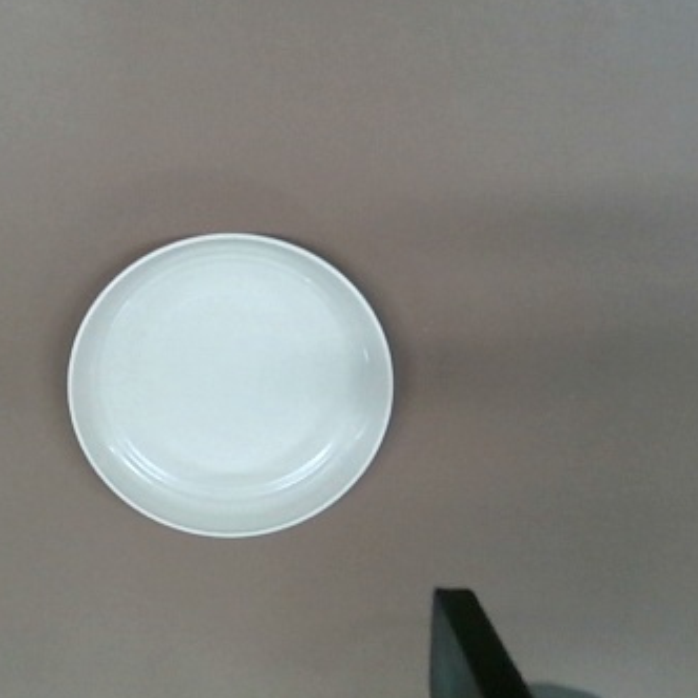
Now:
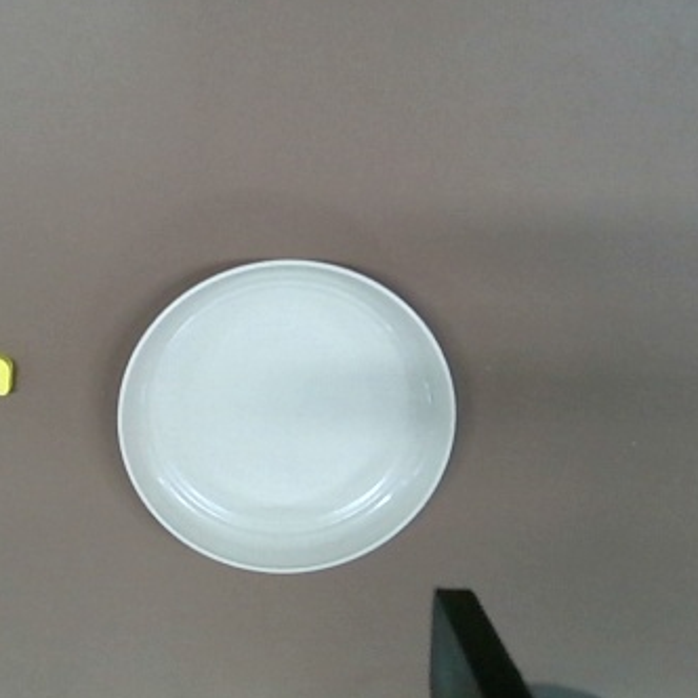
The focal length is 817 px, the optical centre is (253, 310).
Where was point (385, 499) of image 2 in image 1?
[332, 461]
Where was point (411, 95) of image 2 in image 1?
[331, 69]
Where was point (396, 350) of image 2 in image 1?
[333, 317]
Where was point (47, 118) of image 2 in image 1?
out of view
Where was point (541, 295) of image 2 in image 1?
[471, 257]
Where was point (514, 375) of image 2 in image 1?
[450, 336]
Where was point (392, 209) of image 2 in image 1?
[320, 180]
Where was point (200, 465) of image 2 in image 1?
[153, 438]
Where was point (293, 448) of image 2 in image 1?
[241, 417]
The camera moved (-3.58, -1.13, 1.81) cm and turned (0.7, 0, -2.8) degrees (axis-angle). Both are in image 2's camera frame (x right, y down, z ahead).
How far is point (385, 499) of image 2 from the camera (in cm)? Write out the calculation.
Same point in image 1: (332, 461)
Lens distortion: small
Without the rotation = (332, 461) rotated by (-0.7, 0, 2.8) degrees = (324, 475)
Disparity in x = 324 − 385 = -61 px
Pixels from centre = 324 − 253 = 71 px
Depth = (focal length × move right − pixels from centre × move ahead) ÷ disparity = (817 × (-3.58) − 71 × 1.81) ÷ (-61) = (-2924.86 − 128.51) ÷ (-61) = -3053.37 ÷ (-61) = 50.1 cm
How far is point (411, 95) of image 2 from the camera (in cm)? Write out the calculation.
Same point in image 1: (331, 69)
Lens distortion: small
Without the rotation = (331, 69) rotated by (-0.7, 0, 2.8) degrees = (342, 84)
Disparity in x = 342 − 411 = -69 px
Pixels from centre = 342 − 253 = 89 px
Depth = (focal length × move right − pixels from centre × move ahead) ÷ disparity = (817 × (-3.58) − 89 × 1.81) ÷ (-69) = (-2924.86 − 161.09) ÷ (-69) = -3085.95 ÷ (-69) = 44.7 cm
